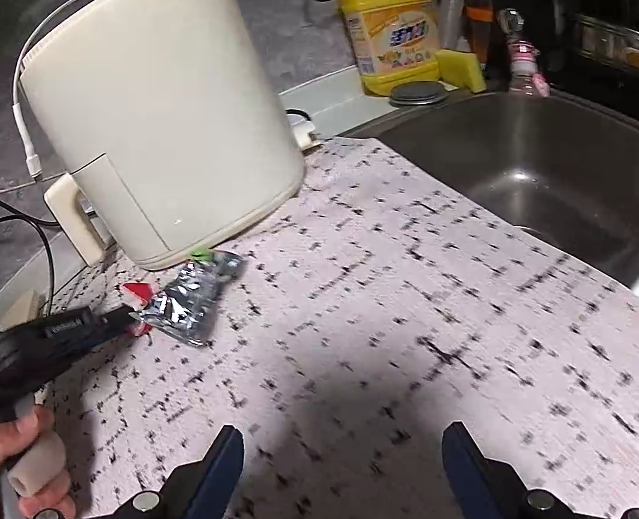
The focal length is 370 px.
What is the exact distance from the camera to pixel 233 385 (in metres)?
0.220

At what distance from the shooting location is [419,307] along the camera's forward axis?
0.723 ft

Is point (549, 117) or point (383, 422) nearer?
point (383, 422)

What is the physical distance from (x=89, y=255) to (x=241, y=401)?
0.287 meters

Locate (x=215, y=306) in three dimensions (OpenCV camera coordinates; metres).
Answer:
(-0.082, 0.035, 0.282)

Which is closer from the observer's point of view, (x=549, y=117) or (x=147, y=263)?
(x=147, y=263)

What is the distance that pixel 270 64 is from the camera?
1.619ft

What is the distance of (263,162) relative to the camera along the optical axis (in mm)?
314

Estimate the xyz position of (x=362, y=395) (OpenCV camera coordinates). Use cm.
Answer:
(2.3, 7.3, 18.9)

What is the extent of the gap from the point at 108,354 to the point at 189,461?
0.501 ft

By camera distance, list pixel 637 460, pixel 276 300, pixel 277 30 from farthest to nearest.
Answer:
pixel 277 30 → pixel 276 300 → pixel 637 460

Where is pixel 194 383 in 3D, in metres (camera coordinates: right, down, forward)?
(-0.087, 0.081, 0.232)

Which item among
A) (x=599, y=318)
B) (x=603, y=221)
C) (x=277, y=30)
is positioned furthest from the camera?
(x=277, y=30)

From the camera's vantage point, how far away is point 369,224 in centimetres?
28.9

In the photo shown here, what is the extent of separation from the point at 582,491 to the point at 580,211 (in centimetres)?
46.2

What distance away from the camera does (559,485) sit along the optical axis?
11.8 centimetres

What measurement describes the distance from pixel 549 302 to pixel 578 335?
28 millimetres

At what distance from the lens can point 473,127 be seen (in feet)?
1.566

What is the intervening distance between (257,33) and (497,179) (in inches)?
16.30

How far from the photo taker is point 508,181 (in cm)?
51.4

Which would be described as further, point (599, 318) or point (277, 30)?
point (277, 30)

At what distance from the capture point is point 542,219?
1.557ft

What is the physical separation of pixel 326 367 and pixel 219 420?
0.244 ft
